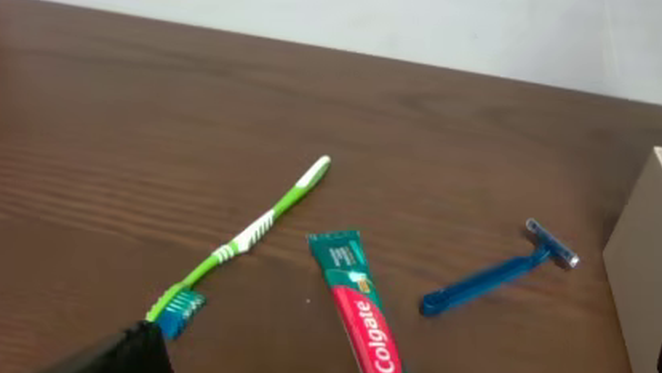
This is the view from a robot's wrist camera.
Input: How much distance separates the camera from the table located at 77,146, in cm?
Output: 42.3
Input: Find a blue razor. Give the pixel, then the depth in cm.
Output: 494,279, 32.0 cm
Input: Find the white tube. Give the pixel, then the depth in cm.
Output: Not visible
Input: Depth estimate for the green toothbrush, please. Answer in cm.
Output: 33.5
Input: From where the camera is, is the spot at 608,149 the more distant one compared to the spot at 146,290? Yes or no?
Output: Yes
